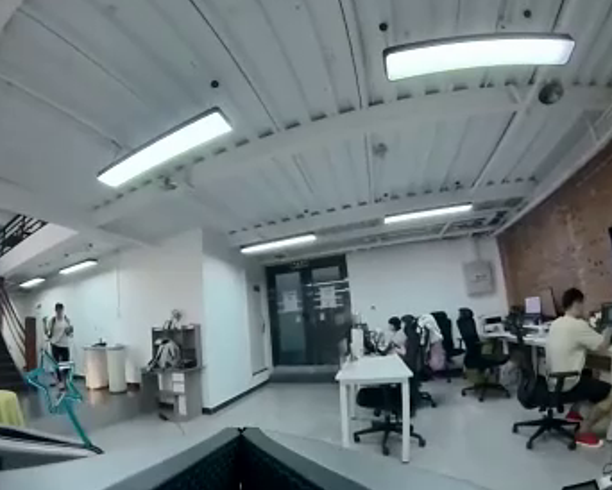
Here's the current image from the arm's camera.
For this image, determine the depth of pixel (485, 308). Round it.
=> It's 466 centimeters away.
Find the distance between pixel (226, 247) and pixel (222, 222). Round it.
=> ~54 centimeters
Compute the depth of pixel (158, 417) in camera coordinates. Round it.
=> Its depth is about 276 centimeters.
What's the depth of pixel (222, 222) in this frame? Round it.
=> 411 centimeters or so.
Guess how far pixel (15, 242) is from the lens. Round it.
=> The depth is 394 centimeters.
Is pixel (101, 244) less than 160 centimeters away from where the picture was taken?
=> no
